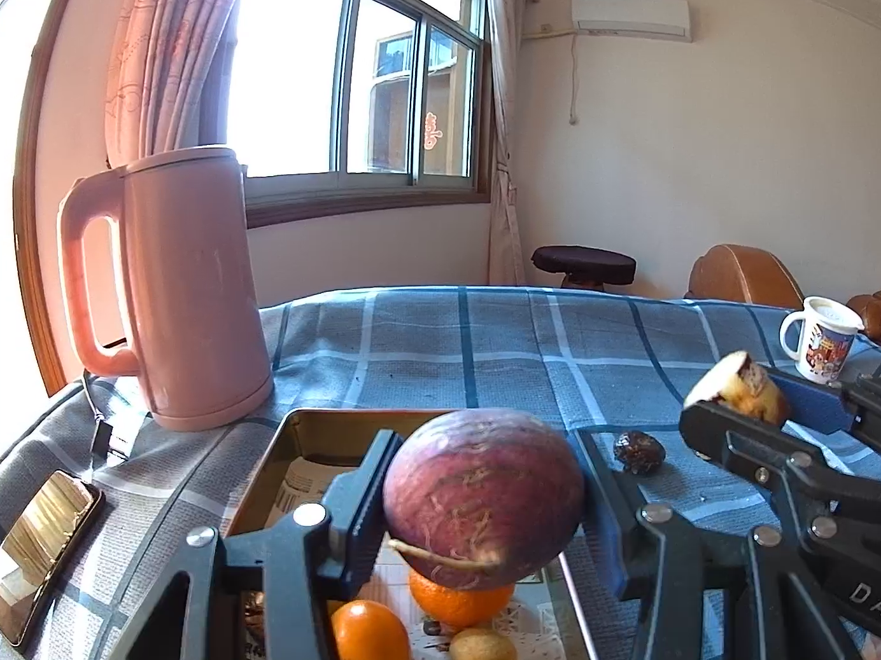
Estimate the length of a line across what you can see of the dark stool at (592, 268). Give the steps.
True span ~ 56.8 cm
Edge pixels: (533, 263), (634, 272)
Apparent span = sqrt((634 - 533)**2 + (272 - 263)**2) = 101 px
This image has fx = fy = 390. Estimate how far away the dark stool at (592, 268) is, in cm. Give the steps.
Distance from the camera = focal length * true span / apparent span = 390 * 56.8 / 101 = 219.3 cm
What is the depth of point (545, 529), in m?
0.076
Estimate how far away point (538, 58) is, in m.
2.149
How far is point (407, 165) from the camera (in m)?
1.734
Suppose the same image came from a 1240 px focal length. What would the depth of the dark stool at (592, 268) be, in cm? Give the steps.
Distance from the camera = focal length * true span / apparent span = 1240 * 56.8 / 101 = 697.3 cm
